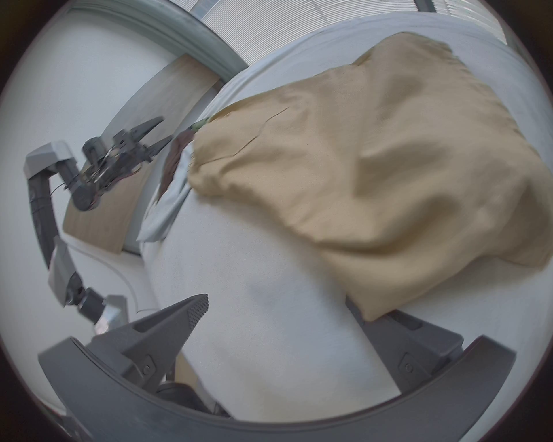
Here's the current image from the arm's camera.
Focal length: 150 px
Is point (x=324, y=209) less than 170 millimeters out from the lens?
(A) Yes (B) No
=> (A) Yes
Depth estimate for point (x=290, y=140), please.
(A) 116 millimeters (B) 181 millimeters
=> (A) 116 millimeters
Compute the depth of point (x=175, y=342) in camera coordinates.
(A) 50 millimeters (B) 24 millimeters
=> (A) 50 millimeters
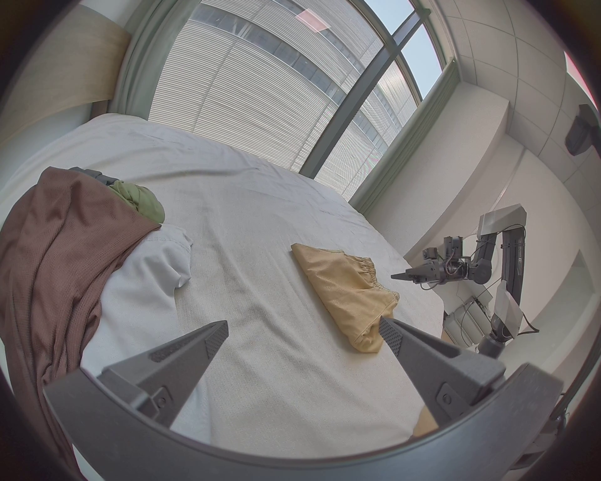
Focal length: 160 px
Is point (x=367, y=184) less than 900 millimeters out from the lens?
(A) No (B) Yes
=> (A) No
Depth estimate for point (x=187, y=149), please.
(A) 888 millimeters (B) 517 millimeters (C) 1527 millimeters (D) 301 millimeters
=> (B) 517 millimeters
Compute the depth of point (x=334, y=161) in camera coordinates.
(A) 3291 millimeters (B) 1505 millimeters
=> (B) 1505 millimeters
